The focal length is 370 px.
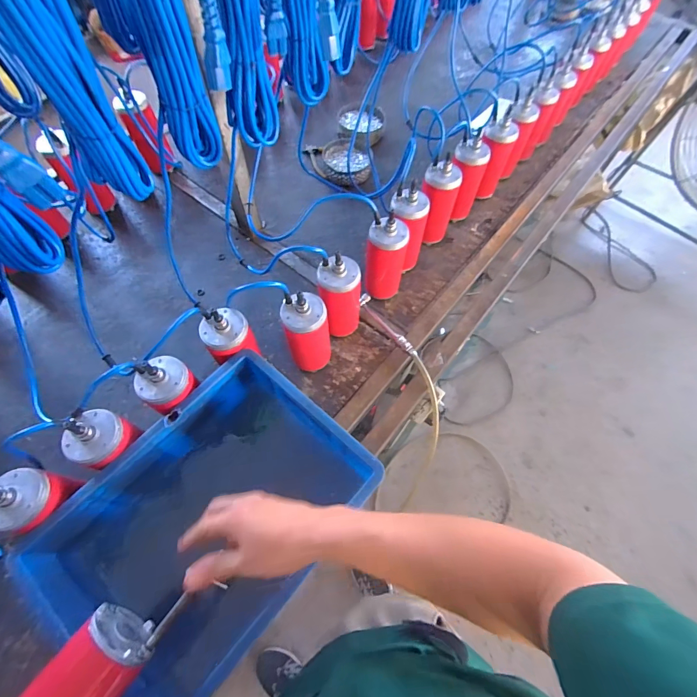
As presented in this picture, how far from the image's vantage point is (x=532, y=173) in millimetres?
990

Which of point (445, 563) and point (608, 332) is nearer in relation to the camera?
point (445, 563)

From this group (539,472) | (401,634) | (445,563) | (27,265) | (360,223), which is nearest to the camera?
(445,563)

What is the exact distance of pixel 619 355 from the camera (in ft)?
5.06

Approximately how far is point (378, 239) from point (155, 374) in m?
0.43

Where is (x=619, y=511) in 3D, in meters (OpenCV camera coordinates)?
(0.954, 0.576, 1.288)

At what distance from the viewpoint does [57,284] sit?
793 millimetres

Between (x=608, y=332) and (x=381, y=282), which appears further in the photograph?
(x=608, y=332)

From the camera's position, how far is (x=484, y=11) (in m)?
1.02

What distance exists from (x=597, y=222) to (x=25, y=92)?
2.27 m

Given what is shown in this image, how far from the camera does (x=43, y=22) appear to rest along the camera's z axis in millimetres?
511

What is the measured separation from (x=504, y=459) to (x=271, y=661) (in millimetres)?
1017

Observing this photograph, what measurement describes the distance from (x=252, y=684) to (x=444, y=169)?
4.812 feet

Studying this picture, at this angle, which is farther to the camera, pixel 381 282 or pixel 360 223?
pixel 360 223

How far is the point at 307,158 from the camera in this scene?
1003mm

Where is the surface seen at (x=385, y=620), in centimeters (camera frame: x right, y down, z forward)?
(5.4, 39.1, 52.5)

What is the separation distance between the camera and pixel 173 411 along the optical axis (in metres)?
0.55

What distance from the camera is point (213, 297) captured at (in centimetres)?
80.4

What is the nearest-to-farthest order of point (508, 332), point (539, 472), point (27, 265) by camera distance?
point (27, 265)
point (539, 472)
point (508, 332)

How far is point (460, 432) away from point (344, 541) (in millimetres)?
1169

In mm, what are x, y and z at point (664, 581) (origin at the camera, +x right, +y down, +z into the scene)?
(1052, 775, 1215)

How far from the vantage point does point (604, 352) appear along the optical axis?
156.7cm

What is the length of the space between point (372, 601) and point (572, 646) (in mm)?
422
